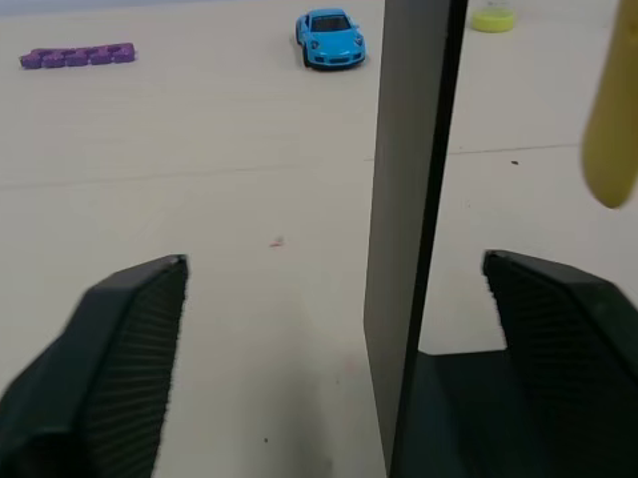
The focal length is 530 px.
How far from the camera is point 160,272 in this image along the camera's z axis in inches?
3.46

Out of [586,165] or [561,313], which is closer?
[561,313]

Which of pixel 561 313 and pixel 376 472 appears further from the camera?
pixel 376 472

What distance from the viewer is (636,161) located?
10.0cm

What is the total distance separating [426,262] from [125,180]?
0.230m

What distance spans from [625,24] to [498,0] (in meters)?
0.400

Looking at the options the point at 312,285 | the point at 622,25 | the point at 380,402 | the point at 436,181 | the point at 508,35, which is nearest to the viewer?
the point at 436,181

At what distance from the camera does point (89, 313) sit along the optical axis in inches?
2.77

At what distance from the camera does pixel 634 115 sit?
95 mm

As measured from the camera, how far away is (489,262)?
0.336 ft

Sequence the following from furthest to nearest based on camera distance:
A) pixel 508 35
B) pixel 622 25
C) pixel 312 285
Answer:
1. pixel 508 35
2. pixel 312 285
3. pixel 622 25

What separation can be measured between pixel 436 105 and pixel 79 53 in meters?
0.451

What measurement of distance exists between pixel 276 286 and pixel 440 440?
0.084m

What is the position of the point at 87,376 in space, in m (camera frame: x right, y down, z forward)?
(-0.028, 0.016, 0.061)

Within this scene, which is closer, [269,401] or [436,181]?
[436,181]

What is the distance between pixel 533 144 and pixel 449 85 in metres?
0.239

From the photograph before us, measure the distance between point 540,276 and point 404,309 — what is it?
0.073 ft

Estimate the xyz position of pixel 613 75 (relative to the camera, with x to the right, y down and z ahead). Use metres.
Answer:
(0.053, -0.030, 0.095)

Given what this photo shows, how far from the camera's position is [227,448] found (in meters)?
0.147

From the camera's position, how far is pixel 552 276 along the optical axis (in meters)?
0.083

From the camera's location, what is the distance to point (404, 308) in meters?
0.087

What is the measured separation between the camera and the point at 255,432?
151mm

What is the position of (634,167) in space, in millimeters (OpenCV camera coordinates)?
(60, -14, 100)
